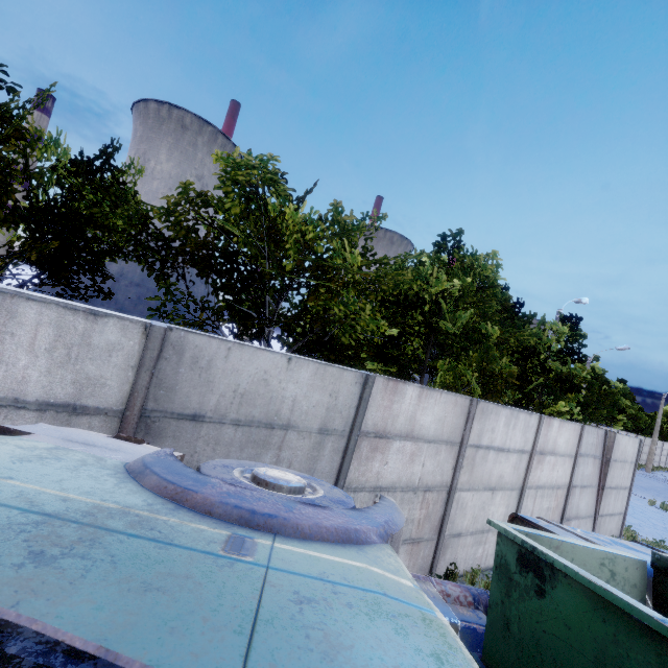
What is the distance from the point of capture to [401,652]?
2.82 feet

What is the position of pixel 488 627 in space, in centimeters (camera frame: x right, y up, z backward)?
(78, -147, -167)

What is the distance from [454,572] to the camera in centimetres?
693

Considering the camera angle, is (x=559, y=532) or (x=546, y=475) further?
(x=546, y=475)

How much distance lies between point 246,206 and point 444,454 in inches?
234

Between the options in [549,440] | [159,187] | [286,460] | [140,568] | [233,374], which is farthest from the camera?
[159,187]

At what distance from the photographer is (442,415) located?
20.4 feet

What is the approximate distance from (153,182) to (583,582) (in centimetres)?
8335

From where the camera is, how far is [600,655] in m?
1.14

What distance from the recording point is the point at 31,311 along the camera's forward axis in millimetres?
2816

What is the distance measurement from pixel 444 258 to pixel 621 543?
806 cm

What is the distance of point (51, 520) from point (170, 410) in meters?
2.67

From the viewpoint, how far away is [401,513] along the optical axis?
2223 mm

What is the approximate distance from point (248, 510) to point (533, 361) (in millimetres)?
13482

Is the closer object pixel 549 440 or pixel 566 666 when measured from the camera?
pixel 566 666

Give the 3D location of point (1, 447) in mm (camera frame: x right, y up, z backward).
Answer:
(-1586, -540, -1594)

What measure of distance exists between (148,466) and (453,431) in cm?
588

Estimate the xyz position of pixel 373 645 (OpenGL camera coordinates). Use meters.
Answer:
(0.10, -0.80, -0.86)

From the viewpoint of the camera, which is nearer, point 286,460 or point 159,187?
point 286,460

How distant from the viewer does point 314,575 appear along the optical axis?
1.14 metres

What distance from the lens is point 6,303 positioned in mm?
2727

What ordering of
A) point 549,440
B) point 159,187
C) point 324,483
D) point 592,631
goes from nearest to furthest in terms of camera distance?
point 592,631
point 324,483
point 549,440
point 159,187

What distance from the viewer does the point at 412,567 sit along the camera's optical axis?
6.20m
